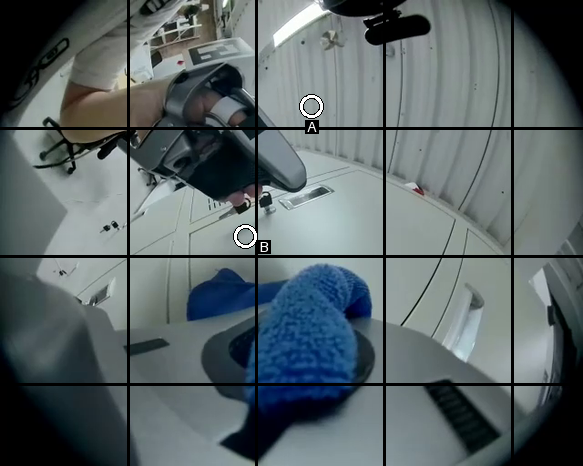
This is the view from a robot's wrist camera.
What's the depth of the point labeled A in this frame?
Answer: 149.2 cm.
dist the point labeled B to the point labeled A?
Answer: approx 221.5 cm
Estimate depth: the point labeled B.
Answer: Maybe 18.8 cm.
